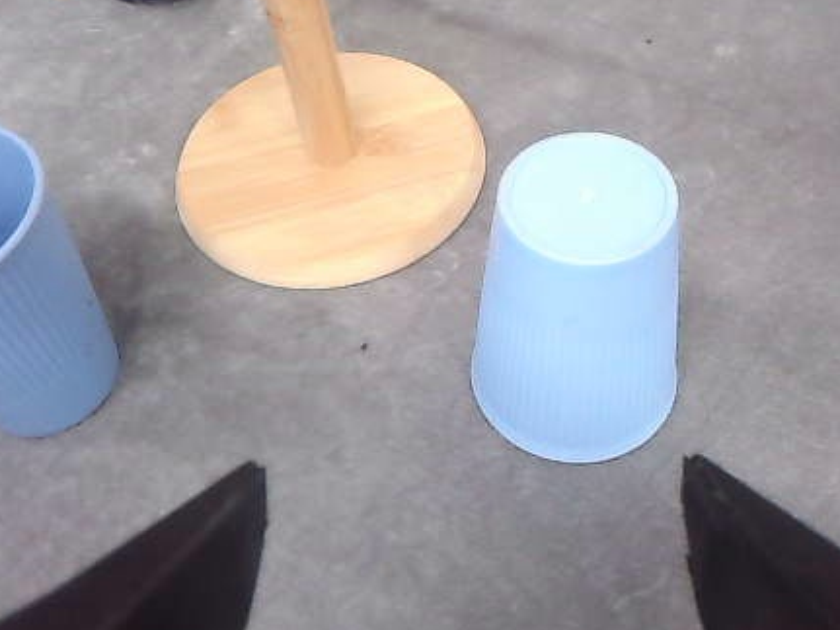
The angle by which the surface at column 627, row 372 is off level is 82 degrees.
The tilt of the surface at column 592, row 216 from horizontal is 1 degree.
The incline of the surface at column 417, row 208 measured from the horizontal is 5 degrees.
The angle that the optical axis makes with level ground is 55 degrees.
